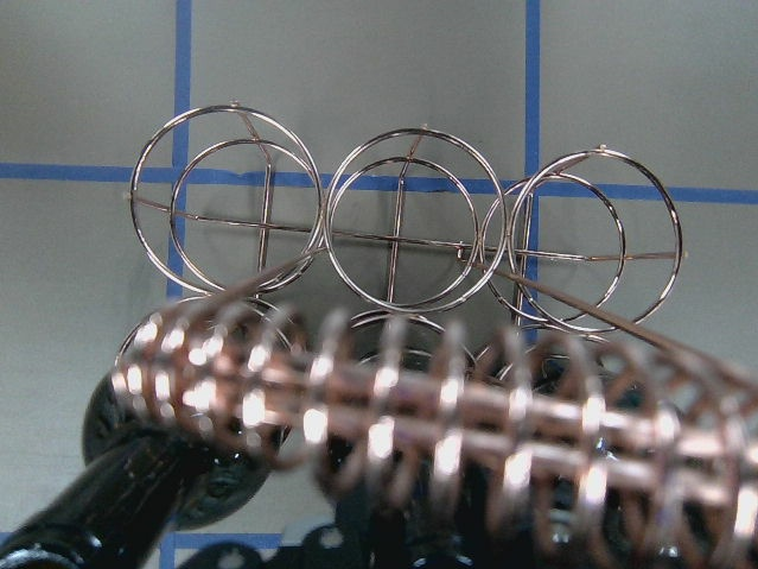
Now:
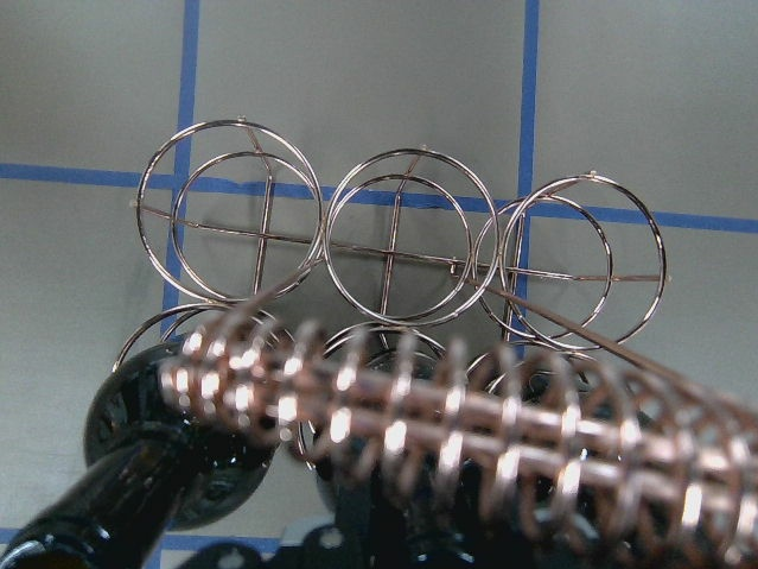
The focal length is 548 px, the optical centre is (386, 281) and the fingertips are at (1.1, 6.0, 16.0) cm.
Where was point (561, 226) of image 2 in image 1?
[571, 205]
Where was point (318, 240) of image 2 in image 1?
[318, 227]
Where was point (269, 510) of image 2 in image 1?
[283, 505]
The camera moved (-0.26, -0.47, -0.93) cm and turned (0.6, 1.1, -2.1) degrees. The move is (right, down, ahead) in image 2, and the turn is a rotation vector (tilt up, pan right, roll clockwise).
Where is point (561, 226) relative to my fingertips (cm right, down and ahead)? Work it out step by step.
Match in image 1: (571, 205)
Lens distortion: small
With the camera's turn undone = (571, 205) rotated by (-0.6, -1.1, 2.1) degrees = (562, 218)
Shift in y = 218 - 226 = -8 px, too small to triangulate
Depth by eye ≈ 38.5 cm
Right of the camera = (x - centre x) · depth / focal length = (561 - 386) · 38.5 / 548 = 12.3 cm
Down from the camera = (y - centre y) · depth / focal length = (226 - 281) · 38.5 / 548 = -3.9 cm
From the fingertips = (right, down, depth) - fingertips = (12.3, -3.9, 38.5) - (1.1, 6.0, 16.0) = (11.2, -9.9, 22.5) cm
Would the fingertips close on that exact spot? no
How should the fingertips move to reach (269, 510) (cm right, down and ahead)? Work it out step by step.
Match in image 1: (283, 505)
Lens distortion: small
With the camera's turn undone = (283, 505) rotated by (-0.6, -1.1, 2.1) degrees = (263, 508)
Shift in x = 263 - 269 = -6 px, too small to triangulate
Depth by eye ≈ 36.8 cm
Right of the camera = (x - centre x) · depth / focal length = (269 - 386) · 36.8 / 548 = -7.9 cm
Down from the camera = (y - centre y) · depth / focal length = (510 - 281) · 36.8 / 548 = 15.4 cm
From the fingertips = (right, down, depth) - fingertips = (-7.9, 15.4, 36.8) - (1.1, 6.0, 16.0) = (-9.0, 9.4, 20.8) cm
Would the fingertips close on that exact spot? no
